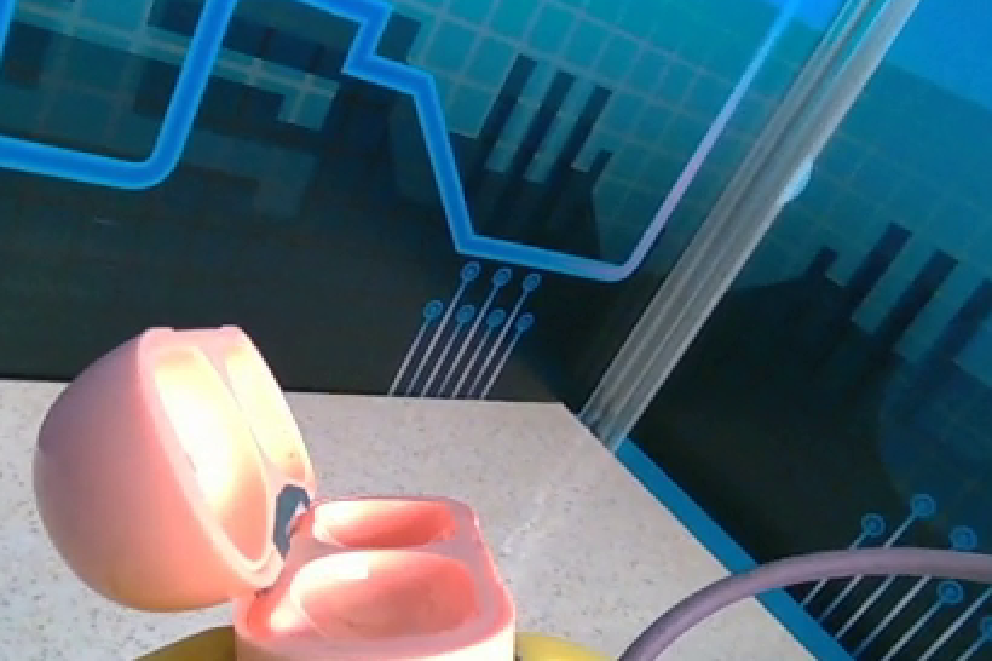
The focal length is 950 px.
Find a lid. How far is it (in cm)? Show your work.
Position in the image: (170, 456)
Edges: (118, 350), (222, 598)
Apparent size = sqrt((222 - 118)^2 + (598 - 350)^2) = 269 px
Actual size: about 2.2 cm
Distance from the camera = focal length * actual size / apparent size = 950 * 2.2 / 269 = 7.8 cm
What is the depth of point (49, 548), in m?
0.49
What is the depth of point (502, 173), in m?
0.72
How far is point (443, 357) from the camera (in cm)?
80.9
